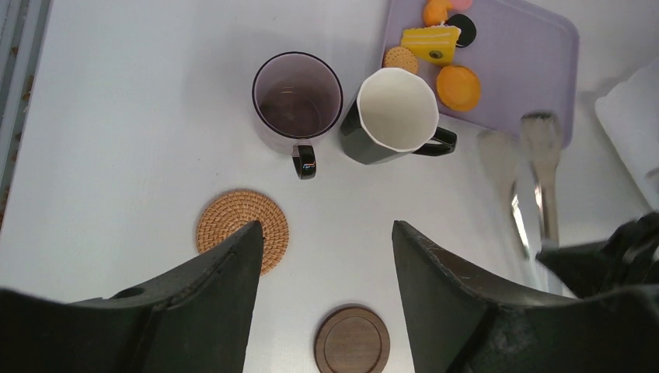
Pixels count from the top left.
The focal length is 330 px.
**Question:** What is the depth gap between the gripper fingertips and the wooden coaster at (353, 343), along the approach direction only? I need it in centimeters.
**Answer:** 2.4 centimeters

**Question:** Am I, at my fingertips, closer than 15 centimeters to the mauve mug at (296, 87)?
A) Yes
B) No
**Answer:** B

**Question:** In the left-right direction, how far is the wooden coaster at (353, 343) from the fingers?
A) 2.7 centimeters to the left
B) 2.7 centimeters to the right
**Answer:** B

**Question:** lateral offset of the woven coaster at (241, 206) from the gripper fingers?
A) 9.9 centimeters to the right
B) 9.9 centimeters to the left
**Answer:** B

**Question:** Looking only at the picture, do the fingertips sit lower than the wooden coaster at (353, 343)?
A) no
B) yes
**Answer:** A

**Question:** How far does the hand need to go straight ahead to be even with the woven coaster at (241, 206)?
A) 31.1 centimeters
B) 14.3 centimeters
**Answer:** B

